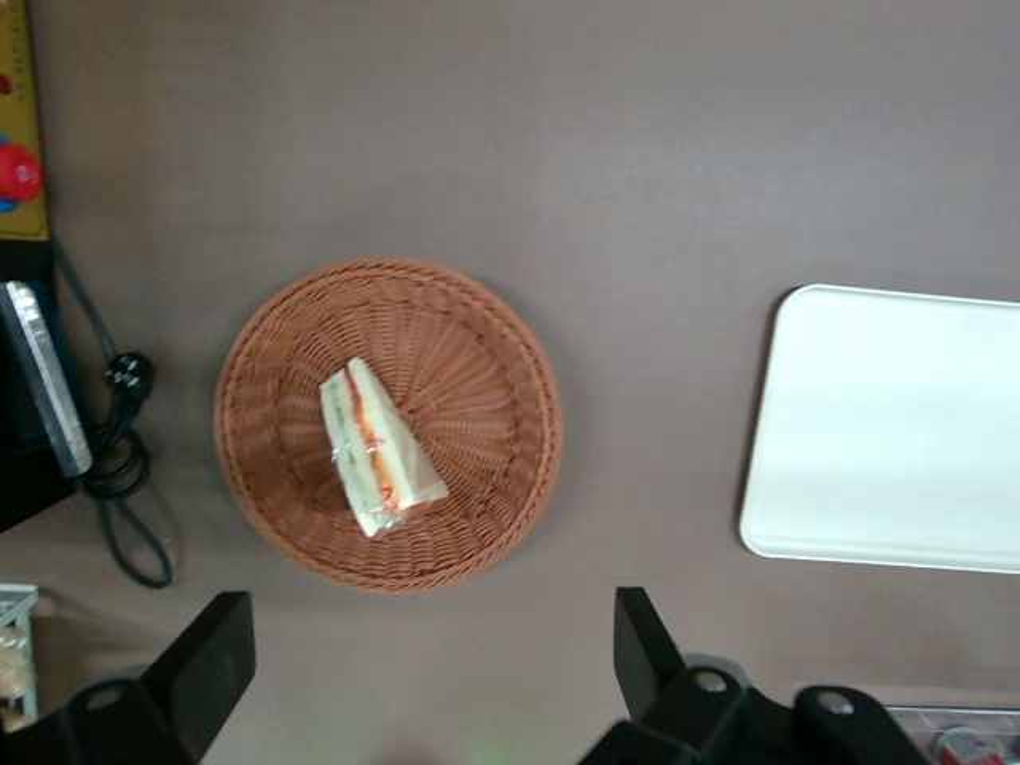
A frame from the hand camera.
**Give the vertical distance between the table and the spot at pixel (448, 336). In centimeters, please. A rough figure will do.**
2 cm.

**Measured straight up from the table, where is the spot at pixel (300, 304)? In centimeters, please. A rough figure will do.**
4 cm.

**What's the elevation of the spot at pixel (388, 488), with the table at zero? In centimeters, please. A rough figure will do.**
12 cm.

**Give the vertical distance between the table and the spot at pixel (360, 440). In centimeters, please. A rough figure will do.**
8 cm.

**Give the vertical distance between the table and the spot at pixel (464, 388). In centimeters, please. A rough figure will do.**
2 cm.

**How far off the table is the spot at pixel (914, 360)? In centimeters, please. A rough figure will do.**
0 cm.

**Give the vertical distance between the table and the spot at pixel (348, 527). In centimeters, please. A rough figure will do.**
2 cm.

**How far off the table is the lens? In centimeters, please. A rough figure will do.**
56 cm.

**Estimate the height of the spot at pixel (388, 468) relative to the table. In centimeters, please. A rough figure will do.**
11 cm.

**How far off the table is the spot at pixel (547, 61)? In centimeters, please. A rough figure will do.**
0 cm.

